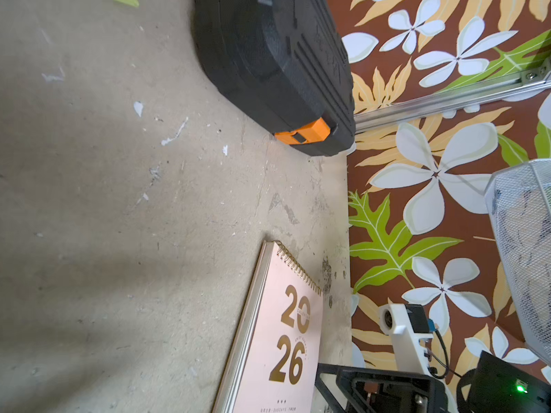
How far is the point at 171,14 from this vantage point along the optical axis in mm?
157

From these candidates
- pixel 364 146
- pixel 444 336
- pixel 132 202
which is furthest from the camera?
pixel 364 146

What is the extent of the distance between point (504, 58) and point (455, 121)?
12.5 centimetres

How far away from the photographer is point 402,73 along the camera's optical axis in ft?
1.536

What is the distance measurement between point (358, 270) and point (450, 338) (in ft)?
0.670

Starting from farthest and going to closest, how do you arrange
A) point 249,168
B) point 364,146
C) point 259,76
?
point 364,146, point 249,168, point 259,76

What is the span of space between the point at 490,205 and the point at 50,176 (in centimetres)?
57.4

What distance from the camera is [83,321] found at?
0.104 meters

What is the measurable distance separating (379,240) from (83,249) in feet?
1.840

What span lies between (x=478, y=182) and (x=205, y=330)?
0.578 metres

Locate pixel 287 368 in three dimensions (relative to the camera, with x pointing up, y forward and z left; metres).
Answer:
(-0.152, 0.231, -0.011)

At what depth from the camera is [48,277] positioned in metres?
0.096

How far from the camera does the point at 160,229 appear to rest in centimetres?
13.9

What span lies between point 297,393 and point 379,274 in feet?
1.204

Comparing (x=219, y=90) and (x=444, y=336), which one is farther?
(x=444, y=336)

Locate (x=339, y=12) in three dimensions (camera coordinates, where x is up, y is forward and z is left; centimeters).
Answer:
(28.0, 35.5, -9.9)

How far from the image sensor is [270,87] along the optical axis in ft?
0.561

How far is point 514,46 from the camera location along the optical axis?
399 mm

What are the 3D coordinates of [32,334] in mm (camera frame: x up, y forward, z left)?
(-47, 91, 95)

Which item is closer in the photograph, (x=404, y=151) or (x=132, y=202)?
(x=132, y=202)

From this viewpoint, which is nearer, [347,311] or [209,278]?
[209,278]

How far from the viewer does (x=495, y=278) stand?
16.94 inches

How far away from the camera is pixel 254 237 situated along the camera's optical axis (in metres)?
0.219
